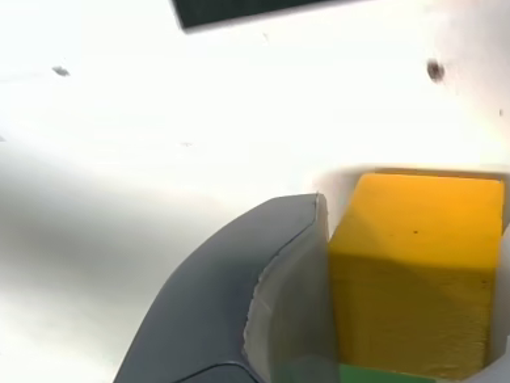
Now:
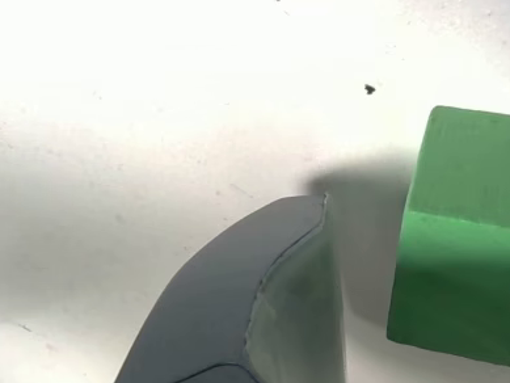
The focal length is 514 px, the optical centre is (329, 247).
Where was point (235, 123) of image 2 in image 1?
hidden
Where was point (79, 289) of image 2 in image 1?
[54, 326]
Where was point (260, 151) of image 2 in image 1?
hidden
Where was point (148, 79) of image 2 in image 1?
[186, 249]
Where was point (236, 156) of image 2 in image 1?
hidden
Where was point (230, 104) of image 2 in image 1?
hidden
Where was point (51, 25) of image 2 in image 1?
[134, 199]
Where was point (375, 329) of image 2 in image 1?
out of view
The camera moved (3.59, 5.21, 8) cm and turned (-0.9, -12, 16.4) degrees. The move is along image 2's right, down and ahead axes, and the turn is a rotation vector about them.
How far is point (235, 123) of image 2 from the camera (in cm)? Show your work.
Match in image 1: hidden, so can't triangulate
Depth ≈ 13.7 cm
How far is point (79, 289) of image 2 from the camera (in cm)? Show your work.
Match in image 1: (54, 326)
Lens distortion: small
Corrected for the turn = (54, 326) rotated by (0.9, 12, -16.4) degrees = (208, 366)
Disparity in x = 208 - 79 = 129 px
Pixels from centre = 208 - 329 = -121 px
Depth = (focal length * move right - pixels from centre * move ahead) / disparity = (514 * 3.59 - (-121) * 8) / 129 = (1845.26 - (-968)) / 129 = 2813.26 / 129 = 21.8 cm
